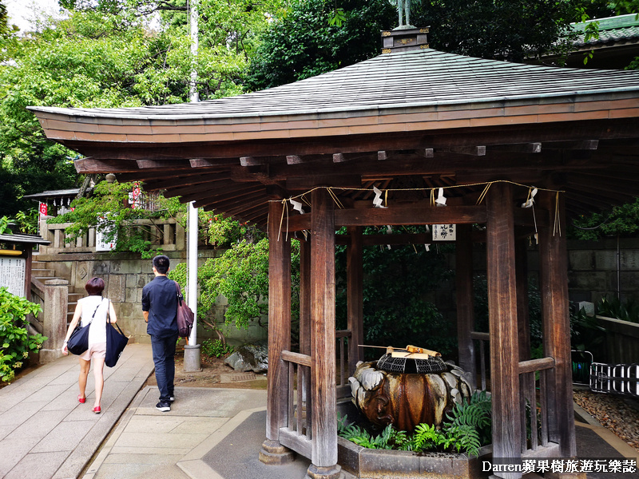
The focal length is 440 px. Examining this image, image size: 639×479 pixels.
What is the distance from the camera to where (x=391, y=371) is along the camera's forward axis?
16.2 feet

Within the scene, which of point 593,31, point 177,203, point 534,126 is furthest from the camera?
point 177,203

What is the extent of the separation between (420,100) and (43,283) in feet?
31.7

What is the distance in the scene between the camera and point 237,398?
6684mm

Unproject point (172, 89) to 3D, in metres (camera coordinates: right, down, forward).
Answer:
(-3.93, -4.02, 11.63)

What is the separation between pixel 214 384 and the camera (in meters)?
8.16

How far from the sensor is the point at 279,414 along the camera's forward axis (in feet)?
14.9

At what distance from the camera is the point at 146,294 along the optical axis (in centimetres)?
591

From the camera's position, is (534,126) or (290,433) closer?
(534,126)

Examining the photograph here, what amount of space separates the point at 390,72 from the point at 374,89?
78 cm

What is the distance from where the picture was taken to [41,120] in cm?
333

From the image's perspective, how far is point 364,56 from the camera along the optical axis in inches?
384

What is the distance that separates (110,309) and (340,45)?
23.5ft

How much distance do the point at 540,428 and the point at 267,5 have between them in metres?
12.3

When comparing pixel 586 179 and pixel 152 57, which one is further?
pixel 152 57

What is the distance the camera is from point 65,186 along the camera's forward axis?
21.1 meters

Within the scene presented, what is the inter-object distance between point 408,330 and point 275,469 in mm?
5405

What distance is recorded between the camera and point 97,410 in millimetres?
5699

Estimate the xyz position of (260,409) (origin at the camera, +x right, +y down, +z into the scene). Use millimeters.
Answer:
(-817, 2374, 6066)

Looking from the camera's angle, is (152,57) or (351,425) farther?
(152,57)

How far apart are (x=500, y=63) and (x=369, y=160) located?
6.38ft

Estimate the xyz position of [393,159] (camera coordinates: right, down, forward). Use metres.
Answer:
(0.66, -0.72, 3.88)

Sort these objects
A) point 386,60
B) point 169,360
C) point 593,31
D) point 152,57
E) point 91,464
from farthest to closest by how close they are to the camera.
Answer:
point 152,57, point 593,31, point 169,360, point 386,60, point 91,464
